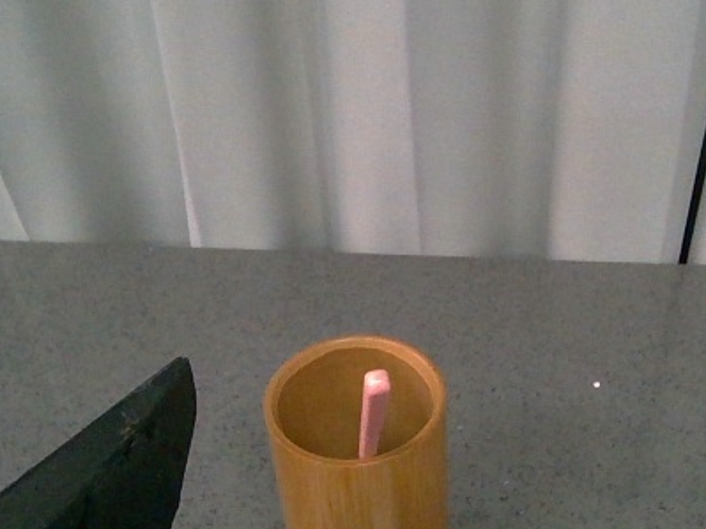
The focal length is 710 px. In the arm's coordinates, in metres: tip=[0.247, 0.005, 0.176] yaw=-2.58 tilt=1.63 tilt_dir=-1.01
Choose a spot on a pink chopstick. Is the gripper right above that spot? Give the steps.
Pink chopstick: at (374, 413)
Where the gripper would land: below the picture
Gap right in the picture ≈ -0.023 m
Gap up in the picture ≈ 0.100 m
Picture right, in the arm's axes = (cos(yaw), sin(yaw)) = (cos(-2.58), sin(-2.58)) = (-0.846, -0.533)
Picture up, in the arm's axes = (-sin(yaw), cos(yaw)) = (0.533, -0.846)
Move = gap right × picture right + gap up × picture up = -0.023 × (-0.846, -0.533) + 0.100 × (0.533, -0.846) = (0.073, -0.072) m
New position = tip + move = (0.247, 0.005) + (0.073, -0.072) = (0.320, -0.067) m
Distance to move = √(0.073² + (-0.072)²) = 0.103 m
Lined up (within 0.02 m)? 0.103 ≥ 0.02, so no
